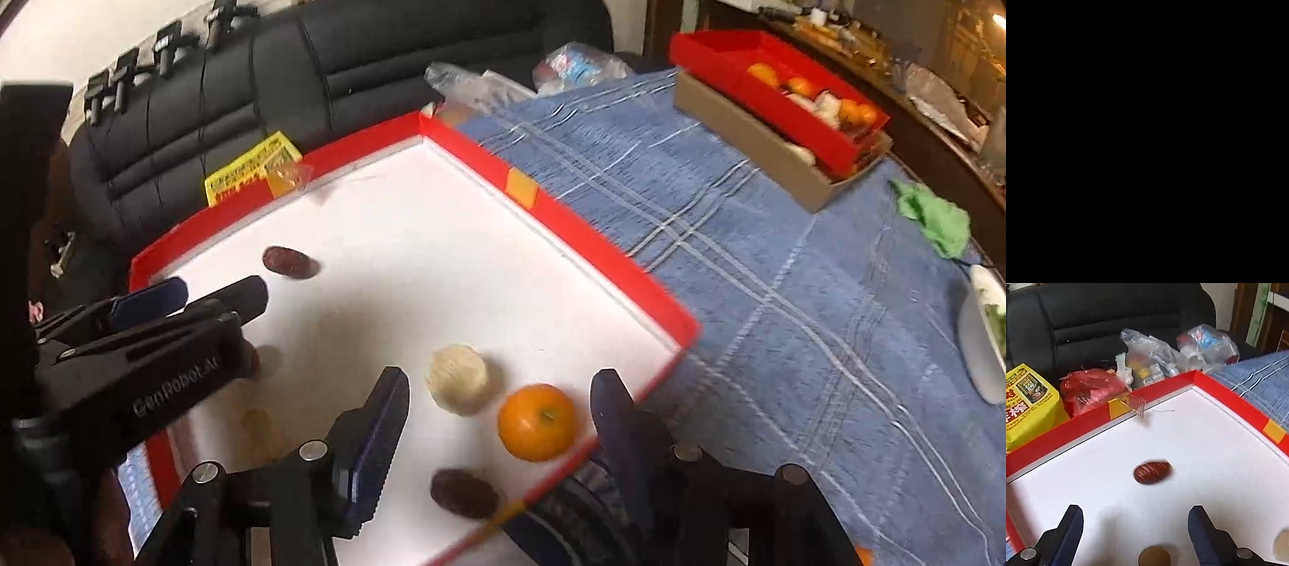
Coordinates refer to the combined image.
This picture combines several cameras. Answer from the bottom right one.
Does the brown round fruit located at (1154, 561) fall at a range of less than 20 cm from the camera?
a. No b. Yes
b
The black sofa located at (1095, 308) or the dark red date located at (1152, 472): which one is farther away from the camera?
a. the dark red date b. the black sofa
b
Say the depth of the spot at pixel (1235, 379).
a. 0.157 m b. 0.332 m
b
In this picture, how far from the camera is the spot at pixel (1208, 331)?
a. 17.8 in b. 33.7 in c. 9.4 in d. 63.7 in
b
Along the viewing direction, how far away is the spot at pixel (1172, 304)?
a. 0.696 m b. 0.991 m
b
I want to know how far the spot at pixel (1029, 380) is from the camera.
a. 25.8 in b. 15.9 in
a
